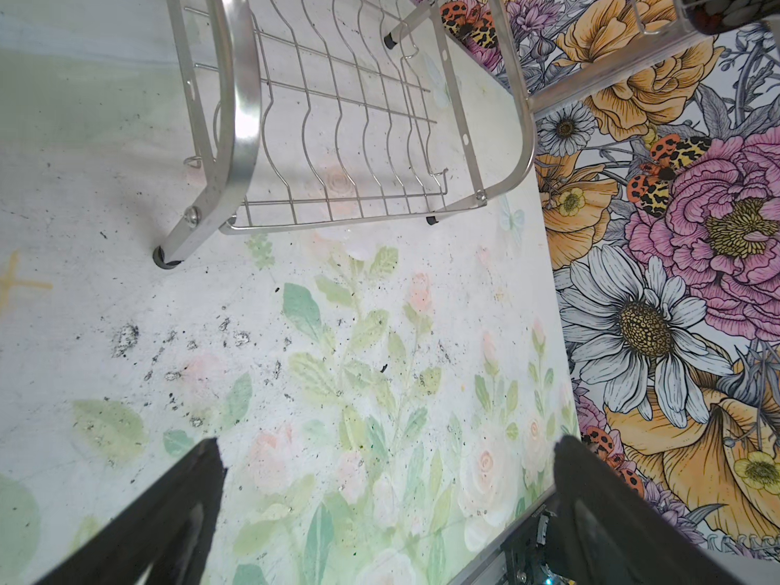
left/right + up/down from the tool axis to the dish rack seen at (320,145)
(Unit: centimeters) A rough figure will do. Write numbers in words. seven centimetres left, two centimetres up
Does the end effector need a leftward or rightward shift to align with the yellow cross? left
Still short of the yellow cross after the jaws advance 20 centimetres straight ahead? no
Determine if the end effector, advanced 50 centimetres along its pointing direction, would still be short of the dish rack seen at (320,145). no
